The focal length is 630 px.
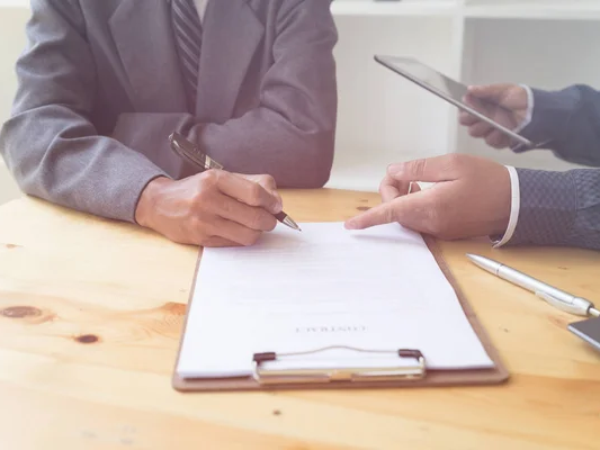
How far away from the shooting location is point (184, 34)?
1.01 metres

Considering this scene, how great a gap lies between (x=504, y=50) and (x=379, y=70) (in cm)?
33

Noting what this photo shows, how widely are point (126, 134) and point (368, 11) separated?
72 cm

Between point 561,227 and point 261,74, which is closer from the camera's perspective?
point 561,227

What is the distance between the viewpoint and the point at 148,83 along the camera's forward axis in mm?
1024

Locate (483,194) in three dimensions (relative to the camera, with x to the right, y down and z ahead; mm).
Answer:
(207, -35, 711)

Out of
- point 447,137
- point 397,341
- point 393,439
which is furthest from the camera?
point 447,137

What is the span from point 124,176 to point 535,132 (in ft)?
2.34

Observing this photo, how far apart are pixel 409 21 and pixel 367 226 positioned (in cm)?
108

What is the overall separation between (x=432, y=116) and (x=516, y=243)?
1067 mm

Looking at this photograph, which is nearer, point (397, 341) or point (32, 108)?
point (397, 341)

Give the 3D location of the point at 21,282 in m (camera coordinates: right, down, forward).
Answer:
(-0.27, 0.06, 0.63)

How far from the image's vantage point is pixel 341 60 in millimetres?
1731

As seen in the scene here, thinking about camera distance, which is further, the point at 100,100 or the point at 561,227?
the point at 100,100

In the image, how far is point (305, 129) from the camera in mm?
960

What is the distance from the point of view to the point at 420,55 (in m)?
1.68

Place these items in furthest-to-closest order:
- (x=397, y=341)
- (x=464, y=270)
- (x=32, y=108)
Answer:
(x=32, y=108) > (x=464, y=270) > (x=397, y=341)

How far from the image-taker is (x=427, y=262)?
666 mm

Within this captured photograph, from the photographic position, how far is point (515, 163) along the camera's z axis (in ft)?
5.52

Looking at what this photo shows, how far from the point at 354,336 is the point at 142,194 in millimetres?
366

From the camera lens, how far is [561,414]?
43 centimetres

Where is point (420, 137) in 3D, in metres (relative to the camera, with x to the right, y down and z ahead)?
(0.34, -0.24, 1.76)

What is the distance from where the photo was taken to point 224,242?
2.34 ft
